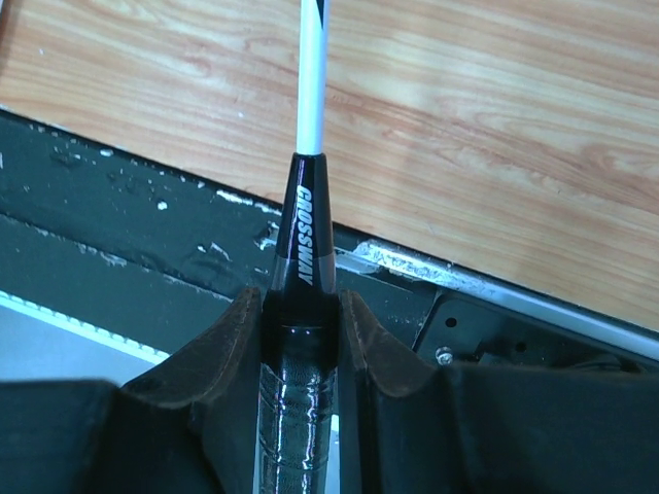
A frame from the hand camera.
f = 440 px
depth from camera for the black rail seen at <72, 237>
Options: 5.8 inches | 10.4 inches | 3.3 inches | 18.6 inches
10.4 inches
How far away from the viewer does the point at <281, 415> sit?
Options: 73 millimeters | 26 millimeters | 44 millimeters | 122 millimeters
122 millimeters
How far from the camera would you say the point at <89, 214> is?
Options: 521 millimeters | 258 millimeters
258 millimeters
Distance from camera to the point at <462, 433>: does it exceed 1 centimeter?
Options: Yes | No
Yes
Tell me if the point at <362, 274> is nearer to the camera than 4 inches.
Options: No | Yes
No
